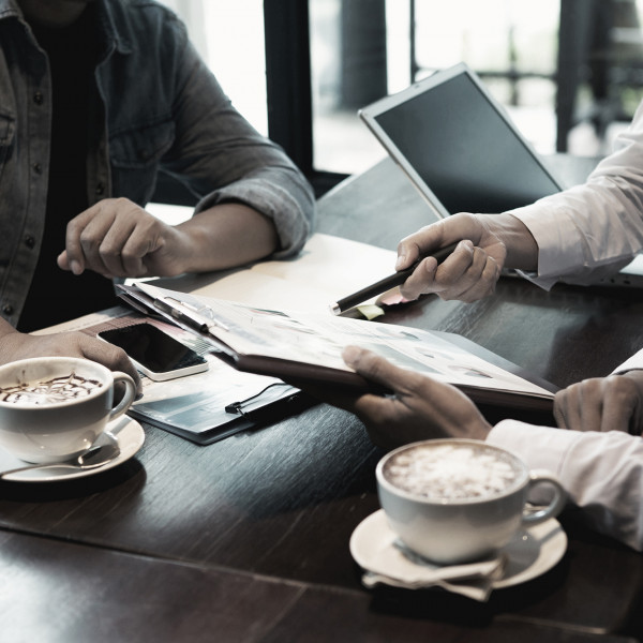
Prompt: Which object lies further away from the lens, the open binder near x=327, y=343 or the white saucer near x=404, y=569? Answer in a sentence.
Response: The open binder is the farther one.

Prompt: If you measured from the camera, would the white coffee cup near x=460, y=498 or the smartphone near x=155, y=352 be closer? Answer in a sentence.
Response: The white coffee cup is closer to the camera.

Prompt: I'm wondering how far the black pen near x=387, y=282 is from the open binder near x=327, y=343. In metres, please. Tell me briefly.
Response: Roughly 0.200 m.

